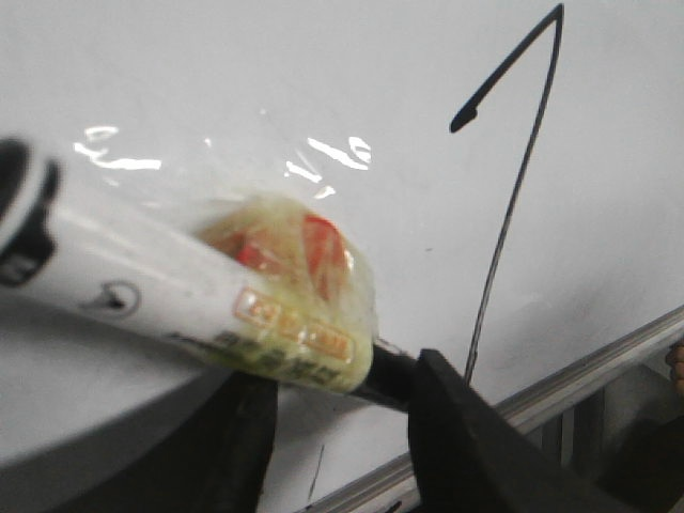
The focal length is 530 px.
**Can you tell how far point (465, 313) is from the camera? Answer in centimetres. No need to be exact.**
About 17 centimetres

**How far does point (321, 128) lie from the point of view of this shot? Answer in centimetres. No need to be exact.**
About 12 centimetres

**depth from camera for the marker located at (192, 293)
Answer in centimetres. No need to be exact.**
About 7 centimetres

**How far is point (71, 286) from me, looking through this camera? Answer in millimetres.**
About 61 millimetres

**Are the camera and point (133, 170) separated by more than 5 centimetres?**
Yes

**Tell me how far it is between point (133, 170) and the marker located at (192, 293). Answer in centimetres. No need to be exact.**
About 4 centimetres

